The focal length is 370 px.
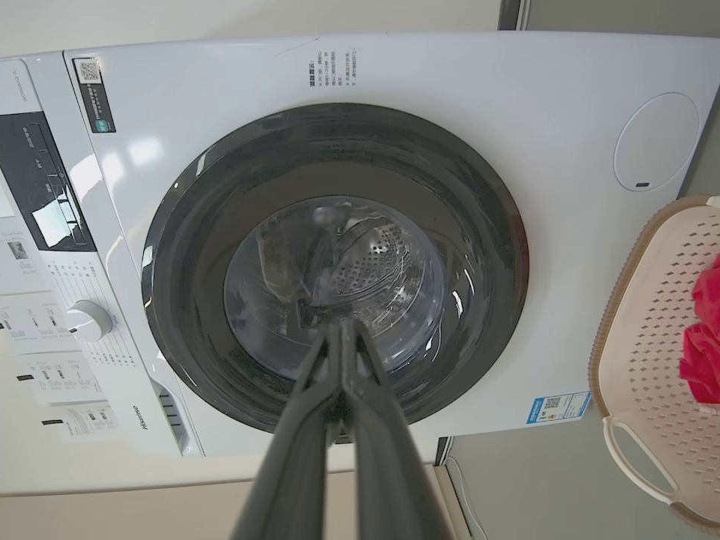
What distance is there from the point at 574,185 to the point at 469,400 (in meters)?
0.364

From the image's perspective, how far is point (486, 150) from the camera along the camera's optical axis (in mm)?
408

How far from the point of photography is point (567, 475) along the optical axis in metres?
0.787

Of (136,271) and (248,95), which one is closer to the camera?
(248,95)

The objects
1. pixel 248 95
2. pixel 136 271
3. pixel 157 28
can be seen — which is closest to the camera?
pixel 248 95

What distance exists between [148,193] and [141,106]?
0.302ft

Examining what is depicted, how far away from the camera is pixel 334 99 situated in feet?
1.205

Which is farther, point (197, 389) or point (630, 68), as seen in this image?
point (197, 389)

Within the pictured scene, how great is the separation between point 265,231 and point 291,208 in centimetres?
4.3

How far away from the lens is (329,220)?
1.529 ft

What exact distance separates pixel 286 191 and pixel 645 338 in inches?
18.13

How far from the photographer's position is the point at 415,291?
0.524 meters

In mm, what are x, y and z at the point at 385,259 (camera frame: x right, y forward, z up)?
(35, 502, 13)

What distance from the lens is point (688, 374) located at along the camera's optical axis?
44.6 cm

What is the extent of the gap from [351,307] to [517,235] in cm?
23.9

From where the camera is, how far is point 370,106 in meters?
0.355

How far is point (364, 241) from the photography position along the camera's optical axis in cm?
48.7

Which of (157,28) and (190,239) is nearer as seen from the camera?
(190,239)

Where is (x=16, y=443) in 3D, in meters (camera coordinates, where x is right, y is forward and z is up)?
(-0.974, 0.954, -0.495)

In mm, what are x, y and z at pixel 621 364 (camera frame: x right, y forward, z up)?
(323, 467, -117)

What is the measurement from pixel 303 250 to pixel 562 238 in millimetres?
329

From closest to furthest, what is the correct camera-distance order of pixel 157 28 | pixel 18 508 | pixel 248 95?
pixel 248 95 < pixel 157 28 < pixel 18 508

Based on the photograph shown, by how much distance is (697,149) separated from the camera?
45.7 centimetres
